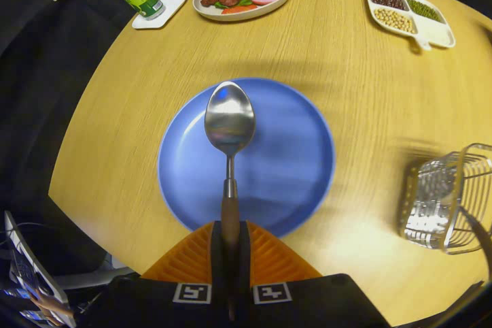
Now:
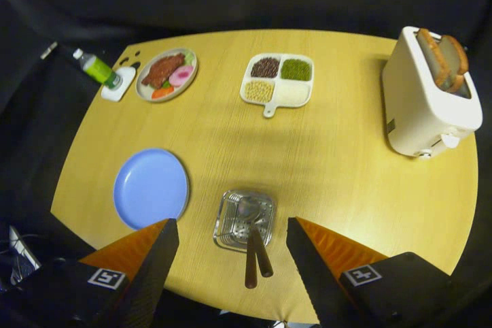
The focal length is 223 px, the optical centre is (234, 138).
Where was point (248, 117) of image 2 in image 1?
[391, 48]
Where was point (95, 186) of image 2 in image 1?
[116, 154]
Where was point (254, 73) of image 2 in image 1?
[378, 1]
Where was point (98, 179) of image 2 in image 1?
[121, 142]
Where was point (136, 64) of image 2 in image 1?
out of view
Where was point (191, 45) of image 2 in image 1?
out of view
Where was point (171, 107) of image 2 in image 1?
[261, 27]
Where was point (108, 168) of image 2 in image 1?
[142, 122]
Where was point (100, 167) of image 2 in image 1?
[126, 122]
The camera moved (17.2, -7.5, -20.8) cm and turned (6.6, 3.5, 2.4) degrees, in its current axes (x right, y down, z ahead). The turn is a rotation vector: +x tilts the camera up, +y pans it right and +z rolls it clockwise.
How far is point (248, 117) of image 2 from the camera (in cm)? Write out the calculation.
Match in image 1: (391, 48)
Lens distortion: too large to triangulate
Depth by eye ≈ 46.7 cm
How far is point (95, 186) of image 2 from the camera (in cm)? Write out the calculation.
Match in image 1: (116, 154)
Lens distortion: too large to triangulate
Depth by eye ≈ 50.1 cm
